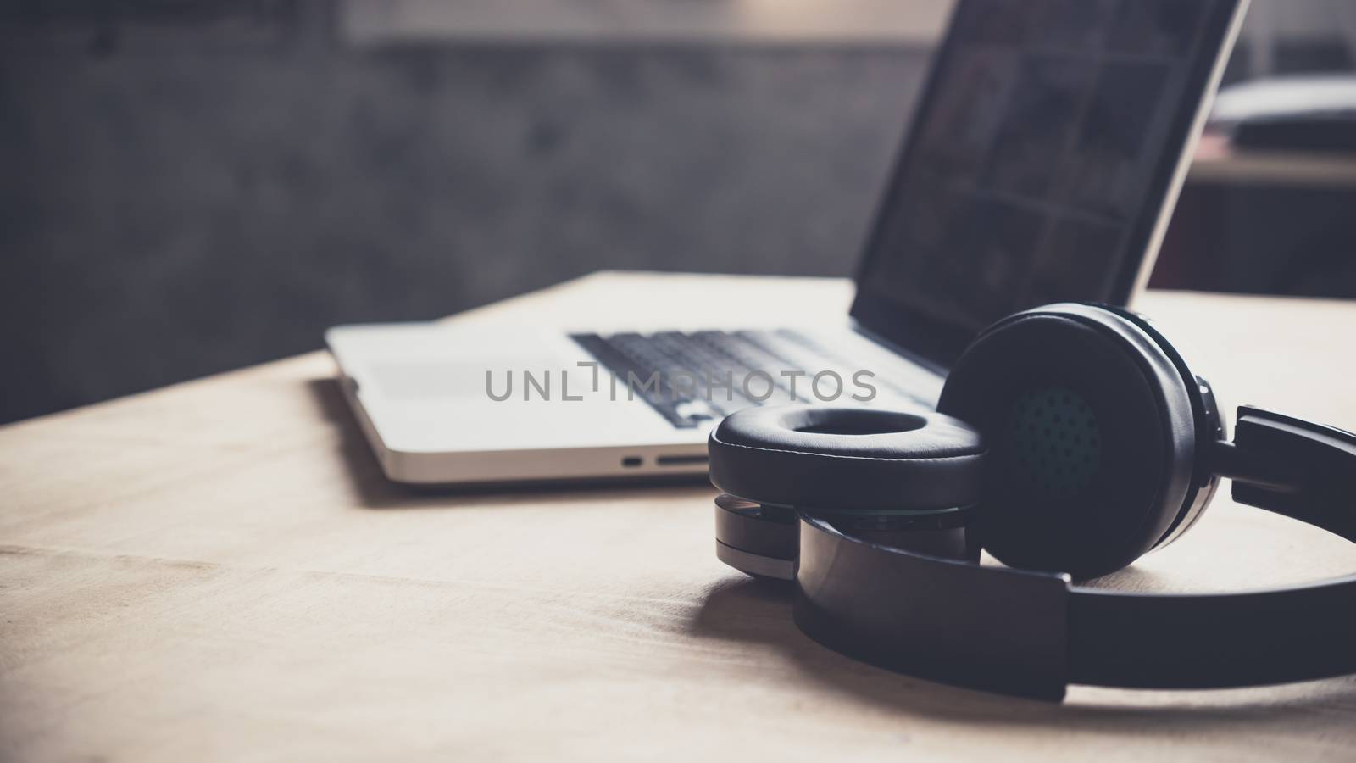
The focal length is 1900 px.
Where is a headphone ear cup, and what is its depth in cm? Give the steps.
Location: (847, 459)
Edges: (709, 453), (980, 465)
Span in pixels = sqrt((980 - 709)**2 + (465 - 453)**2) = 271 px
Real span ~ 7.5 cm
Depth = focal length * real span / span in pixels = 1900 * 7.5 / 271 = 52.6 cm
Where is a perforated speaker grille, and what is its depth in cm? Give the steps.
Location: (1055, 442)
Edges: (1044, 388), (1066, 494)
Span in pixels = sqrt((1066 - 1044)**2 + (494 - 388)**2) = 108 px
Real span ~ 3.1 cm
Depth = focal length * real span / span in pixels = 1900 * 3.1 / 108 = 54.5 cm
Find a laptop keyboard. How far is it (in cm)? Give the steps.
Location: (719, 367)
Edges: (569, 336), (930, 402)
Span in pixels = sqrt((930 - 569)**2 + (402 - 336)**2) = 367 px
Real span ~ 15.7 cm
Depth = focal length * real span / span in pixels = 1900 * 15.7 / 367 = 81.3 cm
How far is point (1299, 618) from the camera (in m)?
0.471
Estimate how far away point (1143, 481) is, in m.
0.520
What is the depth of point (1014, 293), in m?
0.779
